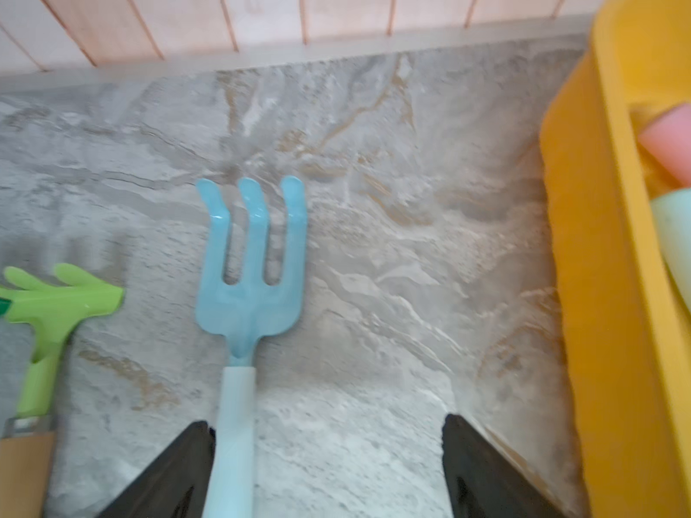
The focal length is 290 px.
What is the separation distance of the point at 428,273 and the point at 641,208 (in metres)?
0.093

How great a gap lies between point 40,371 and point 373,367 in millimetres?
187

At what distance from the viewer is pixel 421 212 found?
196 mm

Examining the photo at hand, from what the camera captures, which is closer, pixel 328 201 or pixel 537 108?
pixel 328 201

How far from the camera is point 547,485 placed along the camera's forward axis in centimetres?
15.1

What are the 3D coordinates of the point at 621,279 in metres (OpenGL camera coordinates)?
(0.107, -0.007, -0.121)

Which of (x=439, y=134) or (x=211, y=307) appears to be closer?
(x=211, y=307)

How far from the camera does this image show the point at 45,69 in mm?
257

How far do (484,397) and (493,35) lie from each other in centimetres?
27.4

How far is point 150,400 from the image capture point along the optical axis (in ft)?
0.518

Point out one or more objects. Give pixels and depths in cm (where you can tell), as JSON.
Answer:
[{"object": "light-blue hand rake", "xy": [250, 269], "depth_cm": 17.8}, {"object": "yellow storage box", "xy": [583, 269]}]

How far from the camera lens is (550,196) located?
0.181 m

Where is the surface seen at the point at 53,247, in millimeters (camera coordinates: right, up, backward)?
(-200, 7, -185)

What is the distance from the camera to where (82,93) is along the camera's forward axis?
8.81 inches

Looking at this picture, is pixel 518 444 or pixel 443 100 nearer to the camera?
pixel 518 444

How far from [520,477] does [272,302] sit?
0.436ft

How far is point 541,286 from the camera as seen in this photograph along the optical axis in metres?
0.183

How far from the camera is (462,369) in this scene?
0.167 m
